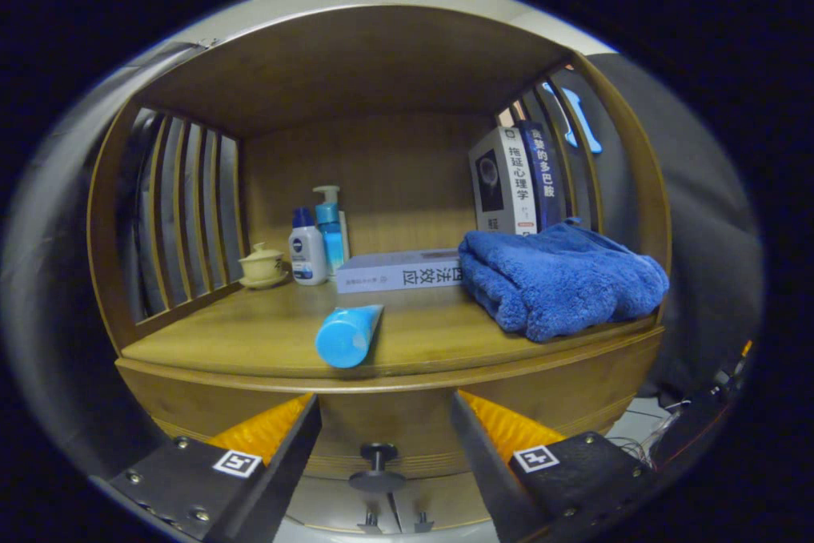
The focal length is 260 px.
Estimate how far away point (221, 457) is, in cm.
6.1
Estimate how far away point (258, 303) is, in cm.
33.2
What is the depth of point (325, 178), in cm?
45.7
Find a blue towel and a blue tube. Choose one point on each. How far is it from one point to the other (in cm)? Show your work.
Blue towel: pixel (558, 281), depth: about 14.8 cm
Blue tube: pixel (344, 333), depth: about 14.5 cm
Offset in the image plane: about 14.2 cm
Depth offset = 14.8 - 14.5 = 0.3 cm
Total distance = sqrt(offset in the image plane^2 + depth offset^2) = sqrt(14.2^2 + 0.3^2) = 14.2 cm
